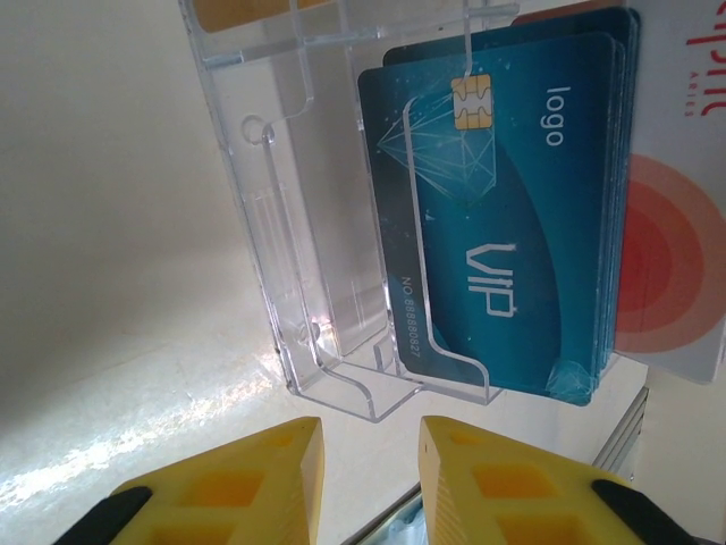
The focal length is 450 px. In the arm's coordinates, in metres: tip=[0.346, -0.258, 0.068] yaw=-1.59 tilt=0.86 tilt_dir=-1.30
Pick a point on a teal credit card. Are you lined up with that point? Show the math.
Teal credit card: pixel (492, 159)
Where the gripper would land if lowered straight down: (246, 372)
Offset right in the image ≈ 0.025 m
Offset up in the image ≈ 0.056 m
Image right, in the arm's axes = (cos(yaw), sin(yaw)) = (cos(-1.59), sin(-1.59)) = (-0.019, -1.000)
Image up, in the arm's axes = (-sin(yaw), cos(yaw)) = (1.000, -0.019)
Move = offset right × image right + offset up × image up = 0.025 × (-0.019, -1.000) + 0.056 × (1.000, -0.019) = (0.056, -0.026) m
Target = tip + move = (0.346, -0.258) + (0.056, -0.026) = (0.402, -0.284) m
Distance to move = √(0.056² + (-0.026)²) = 0.062 m
Lined up (within 0.02 m)? 0.062 ≥ 0.02, so no
